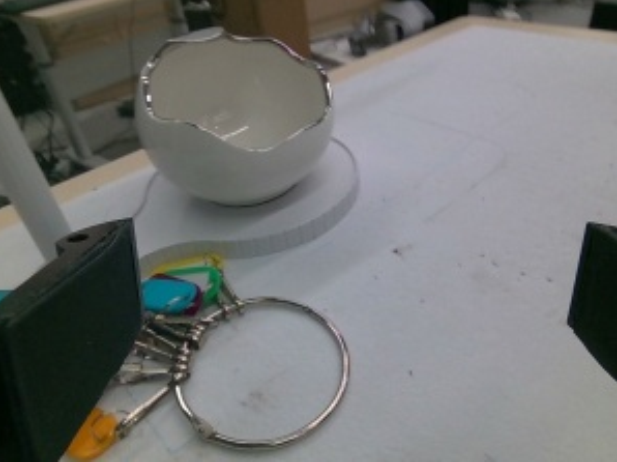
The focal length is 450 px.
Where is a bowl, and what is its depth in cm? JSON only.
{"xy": [234, 129], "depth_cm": 35.2}
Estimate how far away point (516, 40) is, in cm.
65.5
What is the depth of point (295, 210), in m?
0.314
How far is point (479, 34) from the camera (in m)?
0.707
